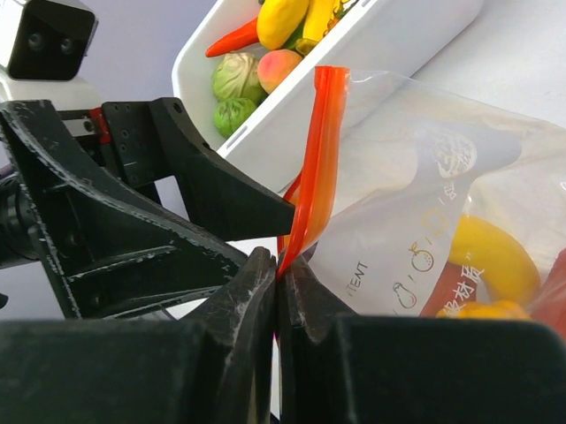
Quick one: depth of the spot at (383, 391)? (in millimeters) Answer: about 32 millimeters
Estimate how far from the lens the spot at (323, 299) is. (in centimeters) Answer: about 9.4 centimeters
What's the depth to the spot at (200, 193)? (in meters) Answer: about 0.245 meters
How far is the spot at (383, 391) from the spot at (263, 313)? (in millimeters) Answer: about 65 millimeters
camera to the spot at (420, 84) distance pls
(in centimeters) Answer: about 44.3 centimeters
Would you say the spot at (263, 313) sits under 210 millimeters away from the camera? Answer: yes
